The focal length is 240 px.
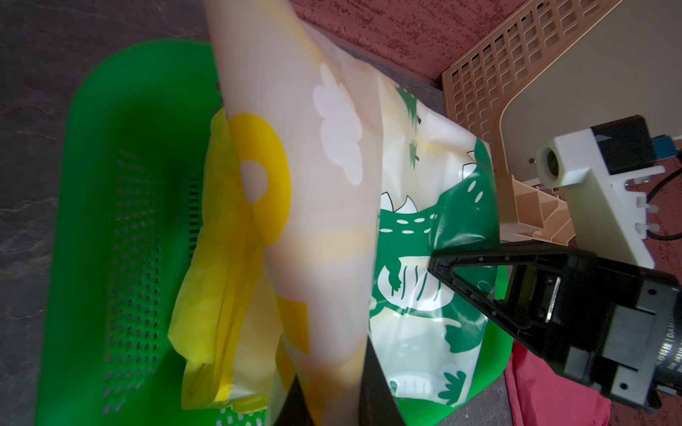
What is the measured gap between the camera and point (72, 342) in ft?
0.337

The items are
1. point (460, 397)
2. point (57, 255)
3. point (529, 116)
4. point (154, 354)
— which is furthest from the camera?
point (529, 116)

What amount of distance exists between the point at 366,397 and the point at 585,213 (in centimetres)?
20.1

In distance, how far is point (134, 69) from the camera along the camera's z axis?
139 millimetres

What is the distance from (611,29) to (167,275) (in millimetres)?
543

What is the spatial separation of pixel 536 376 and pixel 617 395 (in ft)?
1.159

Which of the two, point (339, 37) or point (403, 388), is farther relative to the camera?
point (339, 37)

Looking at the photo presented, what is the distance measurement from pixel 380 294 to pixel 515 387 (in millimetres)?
409

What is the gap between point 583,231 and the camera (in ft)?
0.566

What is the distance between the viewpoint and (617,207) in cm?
14.6

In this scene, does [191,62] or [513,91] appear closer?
[191,62]

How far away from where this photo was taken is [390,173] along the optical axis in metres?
0.158

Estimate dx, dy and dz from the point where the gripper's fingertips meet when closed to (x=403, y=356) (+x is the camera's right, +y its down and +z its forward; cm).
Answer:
(4.8, 5.0, 8.0)

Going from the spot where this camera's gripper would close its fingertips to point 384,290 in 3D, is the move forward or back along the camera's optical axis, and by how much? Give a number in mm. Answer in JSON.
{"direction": "forward", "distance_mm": 72}

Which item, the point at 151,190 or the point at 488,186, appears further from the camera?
the point at 488,186

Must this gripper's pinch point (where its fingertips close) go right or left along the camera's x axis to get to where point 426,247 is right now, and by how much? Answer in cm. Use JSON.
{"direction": "right", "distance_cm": 6.6}

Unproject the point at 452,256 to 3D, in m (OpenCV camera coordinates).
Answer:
(0.086, 0.032, 0.180)

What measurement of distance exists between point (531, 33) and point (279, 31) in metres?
0.485

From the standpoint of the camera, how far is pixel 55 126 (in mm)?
186

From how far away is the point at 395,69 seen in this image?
0.435 metres

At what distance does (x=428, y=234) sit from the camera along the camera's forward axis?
0.588 feet

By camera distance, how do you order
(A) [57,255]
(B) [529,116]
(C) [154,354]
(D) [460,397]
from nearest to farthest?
(A) [57,255] < (C) [154,354] < (D) [460,397] < (B) [529,116]

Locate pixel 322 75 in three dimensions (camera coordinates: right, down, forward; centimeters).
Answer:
(-0.5, -3.6, 6.7)

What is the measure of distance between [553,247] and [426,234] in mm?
80

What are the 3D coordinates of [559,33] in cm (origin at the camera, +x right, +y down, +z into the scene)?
(30.7, -23.0, 33.0)

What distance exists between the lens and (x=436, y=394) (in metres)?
0.191

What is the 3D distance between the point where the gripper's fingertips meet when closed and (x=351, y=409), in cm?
3.5
